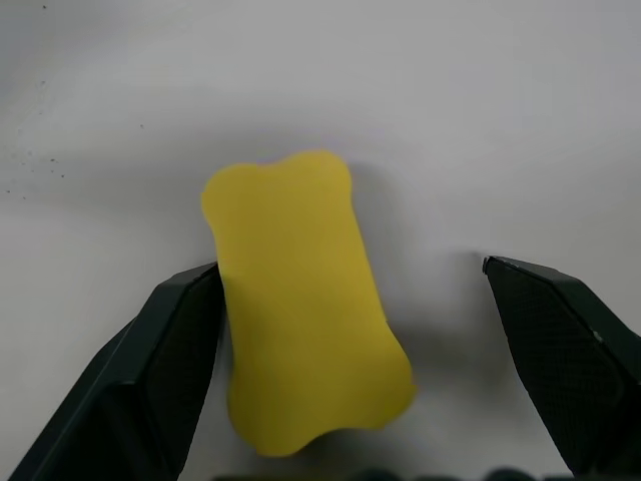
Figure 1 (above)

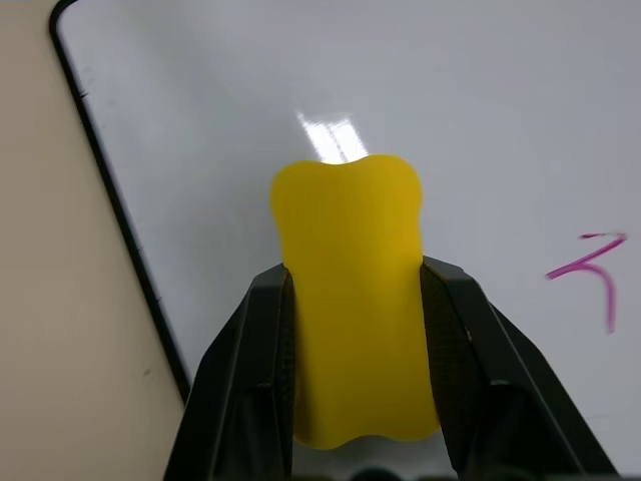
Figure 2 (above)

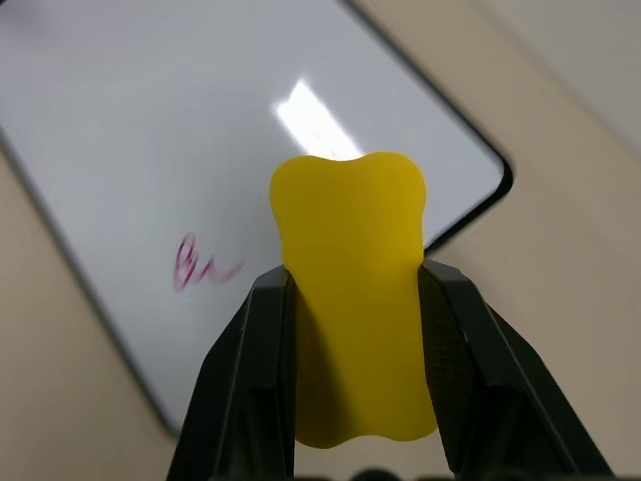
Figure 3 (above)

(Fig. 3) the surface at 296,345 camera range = 8.8cm.
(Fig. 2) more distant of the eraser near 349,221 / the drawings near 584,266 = The drawings.
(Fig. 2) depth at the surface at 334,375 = 8.5cm.
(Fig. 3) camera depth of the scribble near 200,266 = 18.5cm.
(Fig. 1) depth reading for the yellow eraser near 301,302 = 8.7cm.
